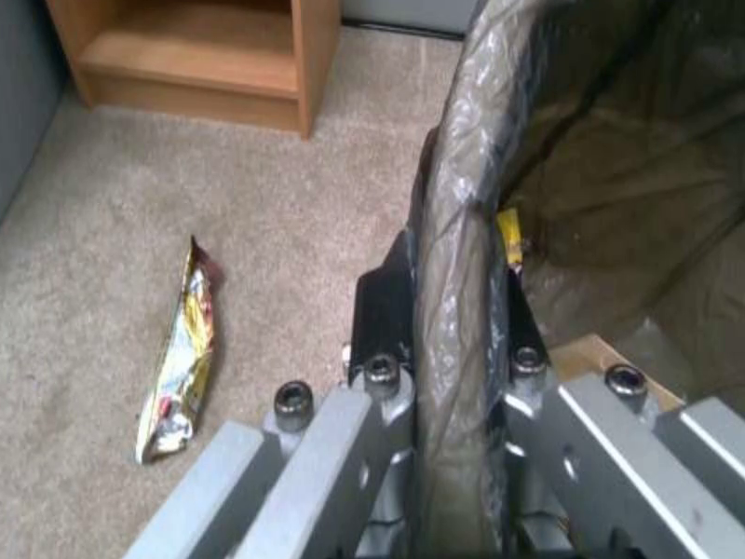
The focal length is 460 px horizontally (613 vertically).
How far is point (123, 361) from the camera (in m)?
0.54
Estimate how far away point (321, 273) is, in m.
0.63
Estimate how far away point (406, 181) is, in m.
0.75
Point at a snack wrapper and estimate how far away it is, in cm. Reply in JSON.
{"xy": [178, 343], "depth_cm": 55.0}
